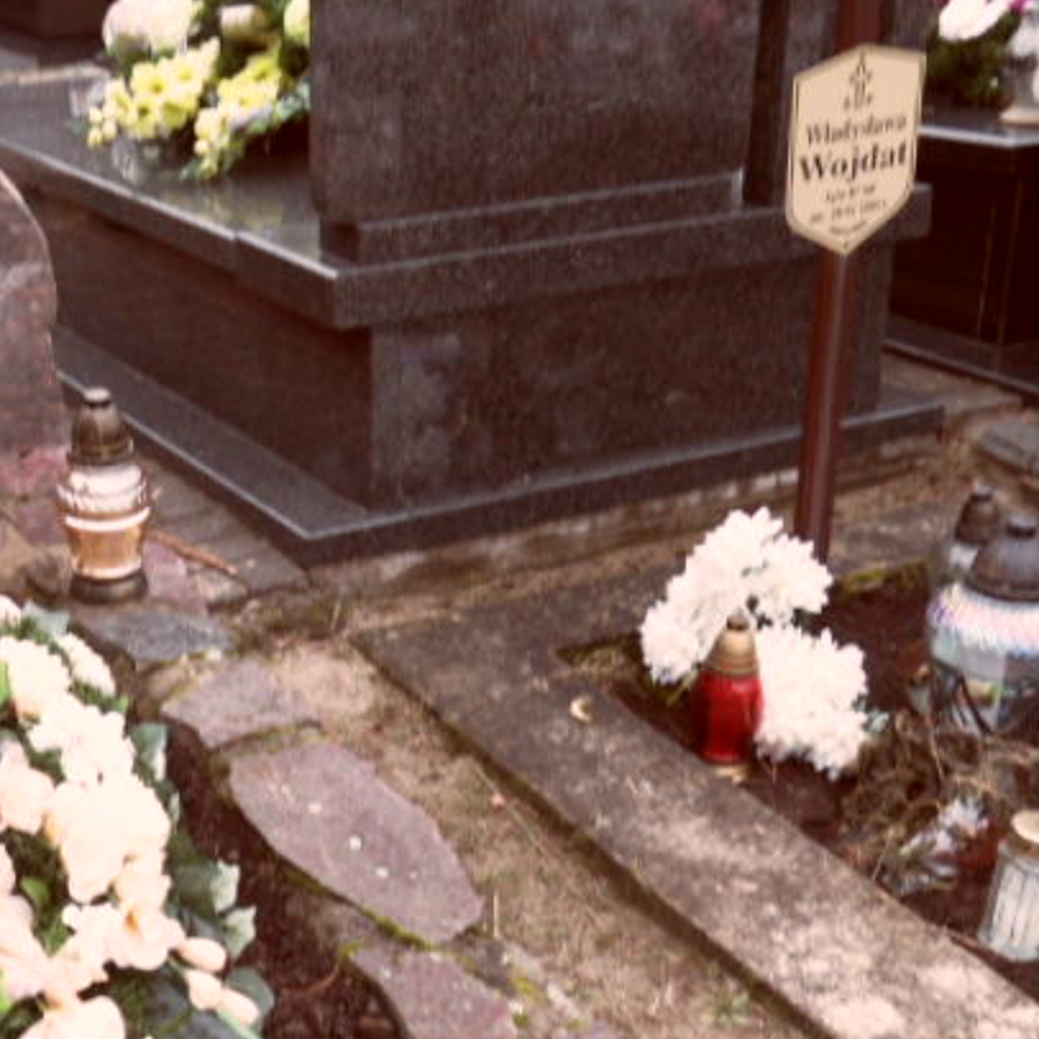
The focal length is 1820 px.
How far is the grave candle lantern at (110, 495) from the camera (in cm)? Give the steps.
Opposite edges: (103, 390), (103, 602)
Real span: about 30.0 cm
Span in the image = 602 - 390 = 212 px
Depth = focal length * real span / span in the image = 1820 * 30.0 / 212 = 257.5 cm
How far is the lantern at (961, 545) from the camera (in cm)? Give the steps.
Opposite edges: (989, 485), (931, 594)
Real span: about 18.3 cm
Span in the image = sqrt((989 - 931)^2 + (594 - 485)^2) = 123 px
Depth = focal length * real span / span in the image = 1820 * 18.3 / 123 = 270.8 cm
